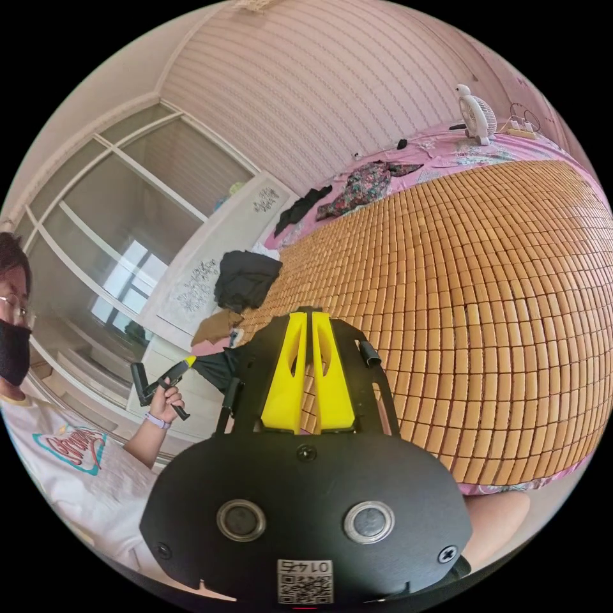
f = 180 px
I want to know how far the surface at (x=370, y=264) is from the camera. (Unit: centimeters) 46.8 centimeters
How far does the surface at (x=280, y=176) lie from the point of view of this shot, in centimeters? 159.1 centimeters
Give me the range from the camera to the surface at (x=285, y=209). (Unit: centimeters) 160.8 centimeters
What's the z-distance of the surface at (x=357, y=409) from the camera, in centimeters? 6.0 centimeters
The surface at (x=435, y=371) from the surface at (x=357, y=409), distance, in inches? 9.8 inches
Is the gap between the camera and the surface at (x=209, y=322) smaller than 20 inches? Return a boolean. False
